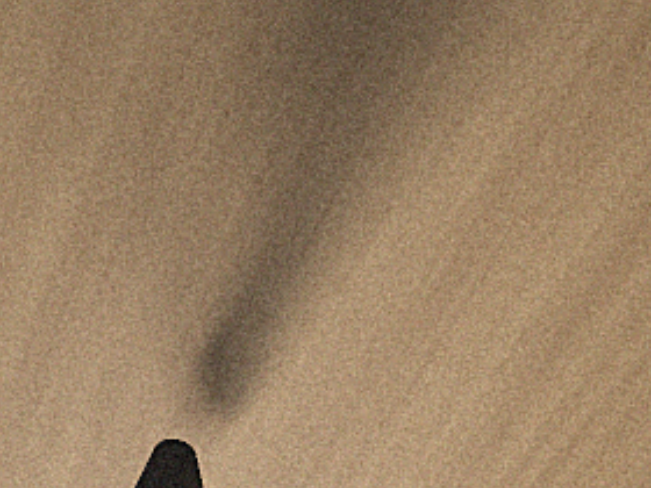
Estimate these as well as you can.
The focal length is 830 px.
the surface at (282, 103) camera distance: 12.0 cm.
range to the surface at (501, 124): 11.8 cm.
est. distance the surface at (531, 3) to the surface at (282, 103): 3.7 cm.
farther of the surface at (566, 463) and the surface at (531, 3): The surface at (566, 463).
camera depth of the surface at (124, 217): 13.0 cm.
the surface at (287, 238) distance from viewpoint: 12.9 cm.
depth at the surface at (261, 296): 13.4 cm.
